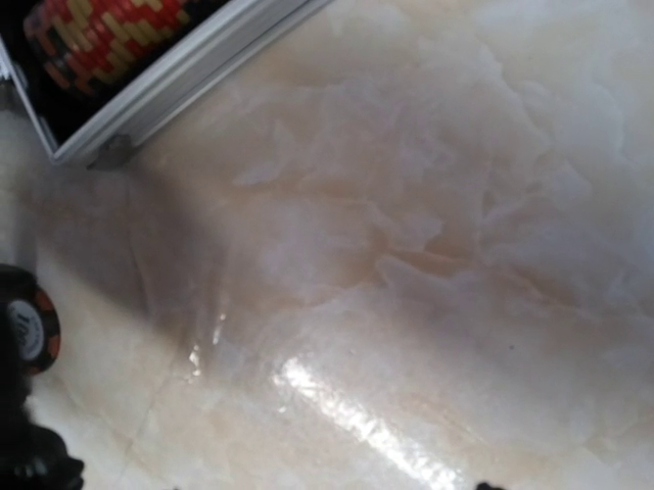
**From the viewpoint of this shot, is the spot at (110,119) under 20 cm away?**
Yes

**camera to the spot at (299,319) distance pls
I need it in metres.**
Roughly 0.171 m from the viewpoint.

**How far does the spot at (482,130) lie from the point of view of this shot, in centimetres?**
The spot at (482,130) sits about 15.2 cm away.

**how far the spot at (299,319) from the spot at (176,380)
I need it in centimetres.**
Around 5.5 cm.

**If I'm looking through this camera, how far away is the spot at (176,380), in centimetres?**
Looks like 18.6 cm.

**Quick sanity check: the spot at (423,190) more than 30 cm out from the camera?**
No

